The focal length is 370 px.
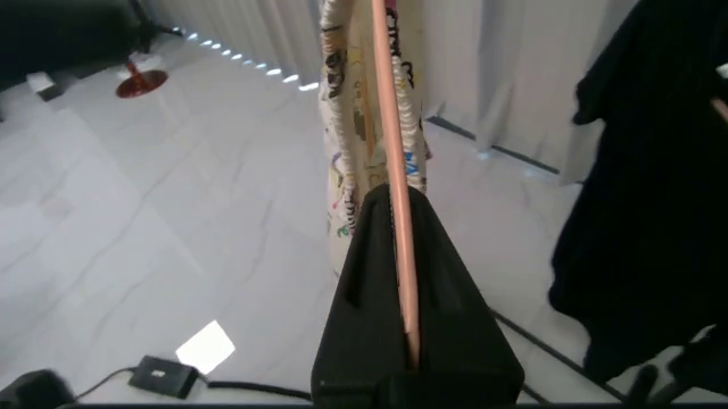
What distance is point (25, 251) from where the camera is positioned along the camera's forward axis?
5.700 ft

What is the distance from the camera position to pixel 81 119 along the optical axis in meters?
2.561

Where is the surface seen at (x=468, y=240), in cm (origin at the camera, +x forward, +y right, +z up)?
(141.0, 40.8, -13.4)

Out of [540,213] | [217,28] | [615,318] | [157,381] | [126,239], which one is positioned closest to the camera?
[615,318]

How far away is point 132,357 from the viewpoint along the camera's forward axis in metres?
1.280

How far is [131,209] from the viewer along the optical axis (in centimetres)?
181.9

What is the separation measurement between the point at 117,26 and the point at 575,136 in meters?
3.642

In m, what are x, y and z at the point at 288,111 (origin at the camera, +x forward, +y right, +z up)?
(2.213, -0.443, 0.565)

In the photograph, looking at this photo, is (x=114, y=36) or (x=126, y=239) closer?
(x=126, y=239)

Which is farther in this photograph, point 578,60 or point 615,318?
point 578,60

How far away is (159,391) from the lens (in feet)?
3.809

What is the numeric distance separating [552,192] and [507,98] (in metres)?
0.431

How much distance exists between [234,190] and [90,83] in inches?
85.23

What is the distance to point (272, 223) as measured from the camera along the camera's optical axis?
5.369 feet

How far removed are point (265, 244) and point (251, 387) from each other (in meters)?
0.579

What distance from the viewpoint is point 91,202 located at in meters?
1.911

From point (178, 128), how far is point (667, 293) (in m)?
2.451

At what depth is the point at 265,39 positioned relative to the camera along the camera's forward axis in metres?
2.399

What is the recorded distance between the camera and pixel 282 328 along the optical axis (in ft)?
4.217

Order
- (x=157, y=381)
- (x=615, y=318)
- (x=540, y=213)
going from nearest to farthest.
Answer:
(x=615, y=318), (x=157, y=381), (x=540, y=213)

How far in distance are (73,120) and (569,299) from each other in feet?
10.451

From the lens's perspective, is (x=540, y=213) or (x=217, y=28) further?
(x=217, y=28)

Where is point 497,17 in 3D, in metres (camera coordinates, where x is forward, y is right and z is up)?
(1.297, 0.484, 0.671)
